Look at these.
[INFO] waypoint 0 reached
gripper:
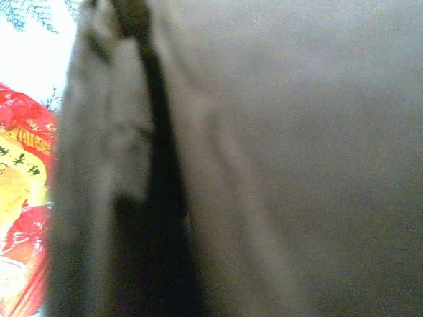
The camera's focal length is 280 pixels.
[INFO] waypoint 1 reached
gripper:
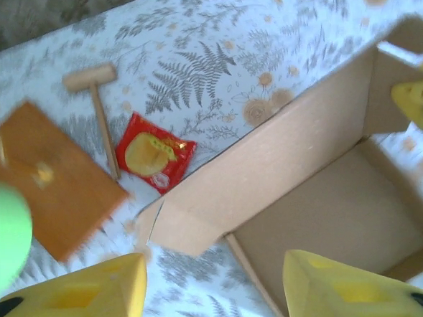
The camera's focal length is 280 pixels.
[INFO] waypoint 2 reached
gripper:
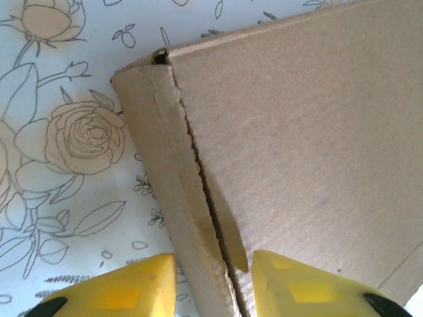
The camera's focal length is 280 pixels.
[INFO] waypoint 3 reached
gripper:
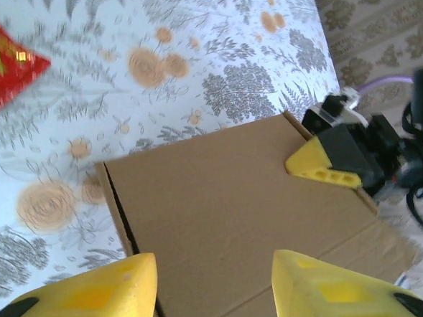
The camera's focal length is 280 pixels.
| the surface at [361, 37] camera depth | 62.7 cm |
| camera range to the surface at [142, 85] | 30.0 cm |
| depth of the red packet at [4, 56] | 21.3 cm |
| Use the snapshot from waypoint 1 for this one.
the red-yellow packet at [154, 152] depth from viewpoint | 38.0 cm |
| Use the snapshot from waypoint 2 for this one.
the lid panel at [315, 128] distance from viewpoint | 10.1 cm |
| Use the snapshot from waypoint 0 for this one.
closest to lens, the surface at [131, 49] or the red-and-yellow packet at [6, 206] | the red-and-yellow packet at [6, 206] |
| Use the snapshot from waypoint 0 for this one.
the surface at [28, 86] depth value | 12.7 cm |
